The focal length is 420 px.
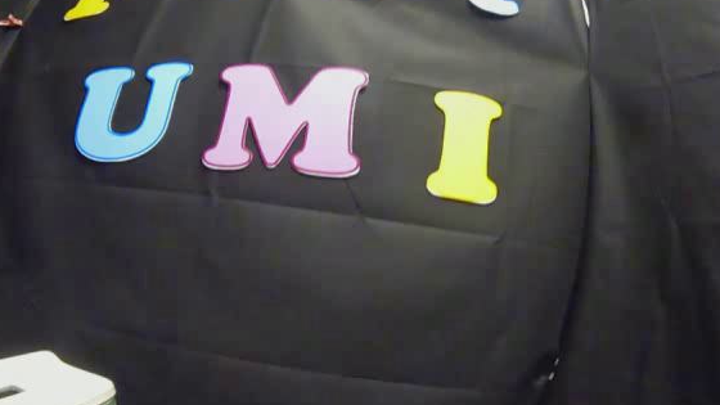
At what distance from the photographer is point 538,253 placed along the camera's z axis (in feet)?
3.003

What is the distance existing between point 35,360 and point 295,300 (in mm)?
543

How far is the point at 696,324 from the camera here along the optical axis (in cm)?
57.2

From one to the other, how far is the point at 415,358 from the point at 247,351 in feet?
1.202

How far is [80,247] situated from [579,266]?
121.0 centimetres

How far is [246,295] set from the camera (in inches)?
33.53

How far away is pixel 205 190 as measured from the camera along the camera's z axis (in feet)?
2.965

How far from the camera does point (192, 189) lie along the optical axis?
90.3cm

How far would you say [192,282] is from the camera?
33.68 inches

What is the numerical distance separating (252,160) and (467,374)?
73.5 cm

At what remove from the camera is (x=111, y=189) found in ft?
2.924

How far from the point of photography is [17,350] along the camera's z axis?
0.778m

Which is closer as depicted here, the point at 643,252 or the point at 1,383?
the point at 1,383

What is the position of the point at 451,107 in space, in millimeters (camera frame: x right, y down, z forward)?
(218, -269, 982)

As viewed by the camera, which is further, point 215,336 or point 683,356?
point 215,336

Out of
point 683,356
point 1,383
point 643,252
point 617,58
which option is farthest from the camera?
point 617,58

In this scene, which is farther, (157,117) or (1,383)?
(157,117)

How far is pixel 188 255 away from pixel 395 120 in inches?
22.93

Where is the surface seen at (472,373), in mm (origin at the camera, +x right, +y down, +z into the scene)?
(257, 430, 846)

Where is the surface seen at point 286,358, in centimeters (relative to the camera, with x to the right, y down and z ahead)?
(-15.8, 37.2, 82.2)

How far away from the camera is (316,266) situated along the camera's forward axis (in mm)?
872

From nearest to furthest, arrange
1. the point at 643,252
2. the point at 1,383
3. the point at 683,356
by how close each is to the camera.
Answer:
1. the point at 1,383
2. the point at 683,356
3. the point at 643,252

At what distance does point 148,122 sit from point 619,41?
49.67 inches
